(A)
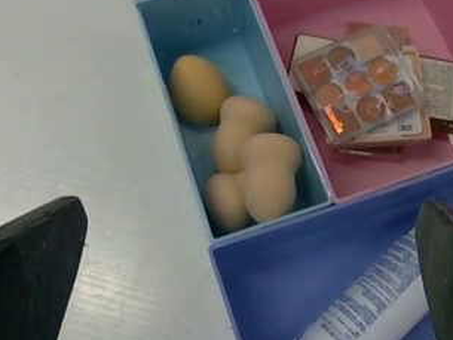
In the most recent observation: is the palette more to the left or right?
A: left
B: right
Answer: B: right
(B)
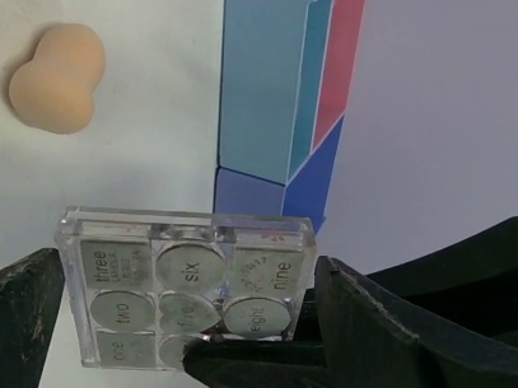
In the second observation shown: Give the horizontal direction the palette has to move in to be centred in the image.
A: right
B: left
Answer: A: right
